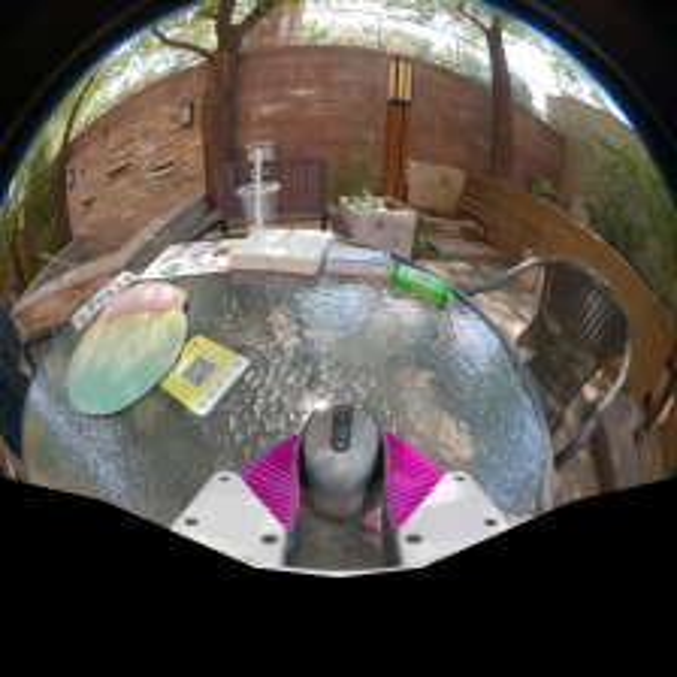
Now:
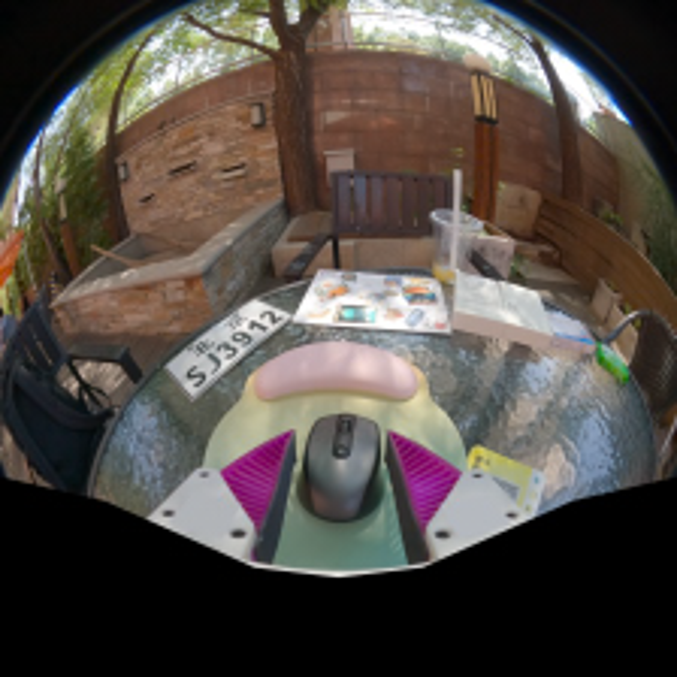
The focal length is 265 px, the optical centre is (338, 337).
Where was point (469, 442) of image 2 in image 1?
[194, 334]
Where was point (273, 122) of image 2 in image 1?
[201, 120]
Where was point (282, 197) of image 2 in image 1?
[205, 191]
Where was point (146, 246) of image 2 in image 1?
[86, 248]
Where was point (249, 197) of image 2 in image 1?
[175, 194]
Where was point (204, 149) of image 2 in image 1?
[139, 150]
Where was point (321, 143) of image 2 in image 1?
[244, 137]
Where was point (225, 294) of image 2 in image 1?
hidden
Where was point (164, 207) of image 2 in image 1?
[102, 209]
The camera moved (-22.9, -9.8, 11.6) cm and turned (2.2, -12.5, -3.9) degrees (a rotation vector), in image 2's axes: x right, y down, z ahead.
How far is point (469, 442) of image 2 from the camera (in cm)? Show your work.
Same point in image 1: (194, 334)
Lens distortion: too large to triangulate
Depth by eye ≈ 20.5 cm
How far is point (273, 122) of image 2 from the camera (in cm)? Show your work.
Same point in image 1: (201, 120)
Lens distortion: too large to triangulate
Depth by eye ≈ 205.5 cm
